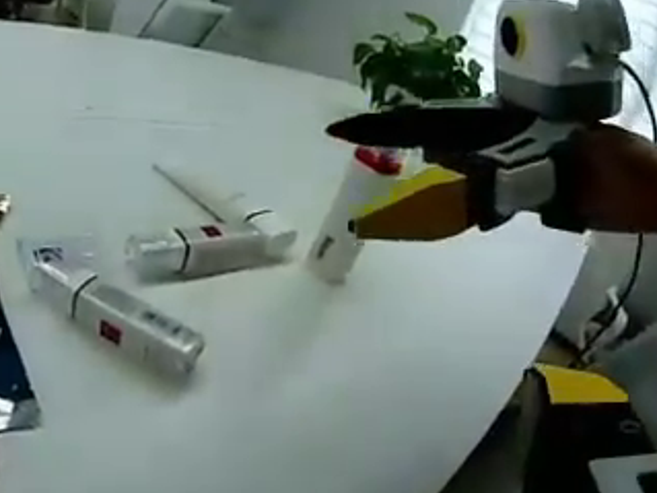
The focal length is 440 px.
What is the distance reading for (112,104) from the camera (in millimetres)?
564

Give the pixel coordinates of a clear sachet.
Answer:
[60,254]

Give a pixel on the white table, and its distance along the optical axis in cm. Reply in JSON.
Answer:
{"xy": [270, 407], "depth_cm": 27.2}

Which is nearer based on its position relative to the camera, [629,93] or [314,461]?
[314,461]

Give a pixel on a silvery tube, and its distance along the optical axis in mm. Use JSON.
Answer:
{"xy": [116, 314], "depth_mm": 238}

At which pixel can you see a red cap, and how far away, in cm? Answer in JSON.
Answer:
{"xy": [375, 161], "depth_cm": 36.7}

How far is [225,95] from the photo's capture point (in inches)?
32.64

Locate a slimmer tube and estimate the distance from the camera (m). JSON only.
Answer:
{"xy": [202, 192], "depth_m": 0.455}

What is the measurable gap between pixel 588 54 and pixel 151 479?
318mm

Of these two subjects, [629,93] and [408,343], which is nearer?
[408,343]

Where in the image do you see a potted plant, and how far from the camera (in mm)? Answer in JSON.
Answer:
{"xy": [419, 64], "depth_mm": 1027}

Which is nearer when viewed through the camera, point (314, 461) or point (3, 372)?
point (3, 372)

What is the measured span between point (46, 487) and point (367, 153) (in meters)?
0.34

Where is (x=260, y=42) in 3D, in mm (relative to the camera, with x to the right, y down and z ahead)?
(-537, -1690, 3309)

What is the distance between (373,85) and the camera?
1107mm

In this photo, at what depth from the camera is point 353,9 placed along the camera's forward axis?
9.142 feet

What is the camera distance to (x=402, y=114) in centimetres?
28.0

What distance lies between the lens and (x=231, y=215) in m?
0.42

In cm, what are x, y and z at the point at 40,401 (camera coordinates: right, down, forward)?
(-15.3, 9.3, 19.2)

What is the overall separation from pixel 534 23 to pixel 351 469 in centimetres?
27.8

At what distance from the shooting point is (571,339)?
2320 mm

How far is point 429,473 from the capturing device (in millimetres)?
272

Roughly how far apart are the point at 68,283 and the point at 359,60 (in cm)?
104.5
